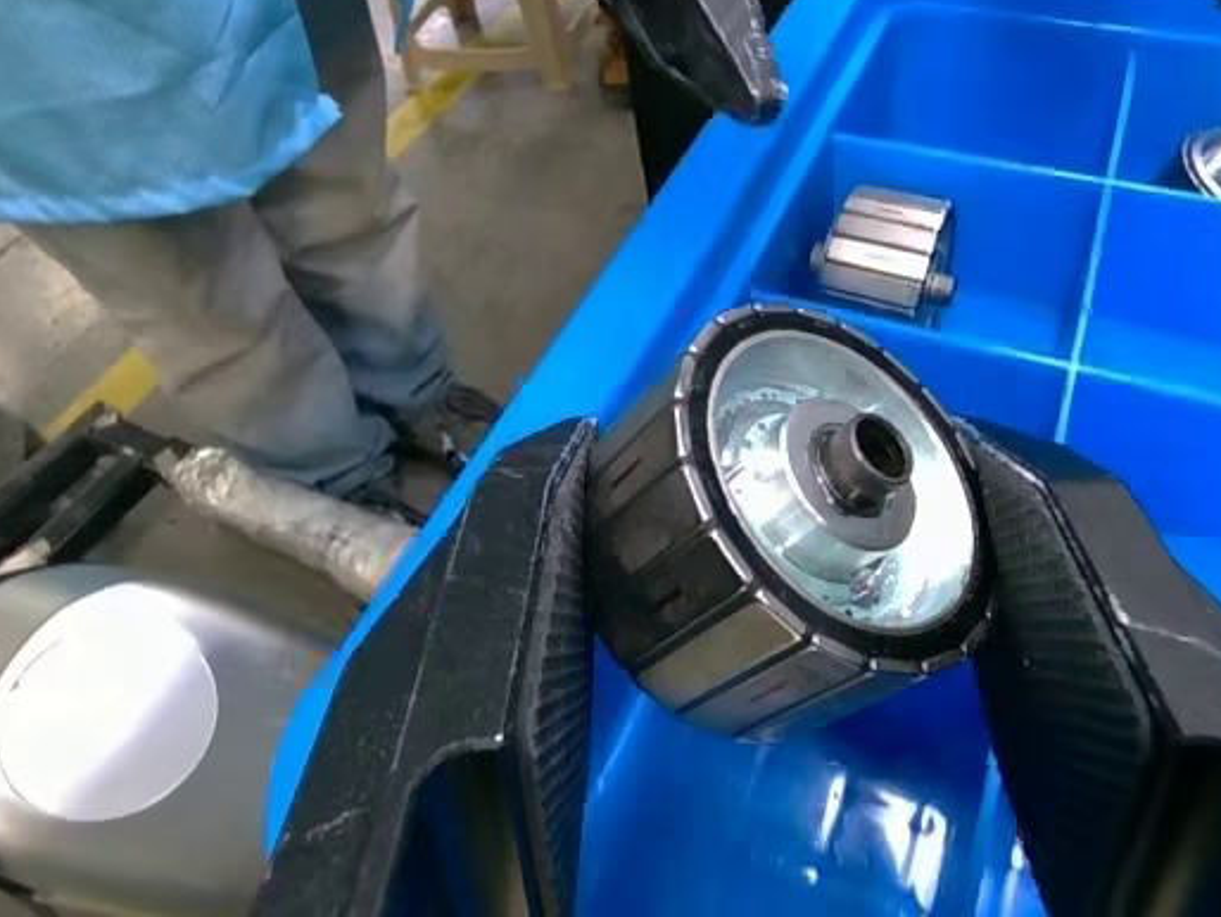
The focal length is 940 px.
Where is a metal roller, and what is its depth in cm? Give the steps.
Location: (787, 559)
Edge pixels: (696, 342), (853, 708)
Apparent size = √((853 − 696)² + (708 − 342)²) = 398 px
Real size ≈ 3.4 cm
Distance = focal length × real size ÷ apparent size = 940 × 3.4 ÷ 398 = 8.0 cm
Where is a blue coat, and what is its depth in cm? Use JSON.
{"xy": [117, 67], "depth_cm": 52.2}
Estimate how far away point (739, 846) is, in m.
0.128
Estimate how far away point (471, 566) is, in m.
0.071
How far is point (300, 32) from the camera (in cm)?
61.7
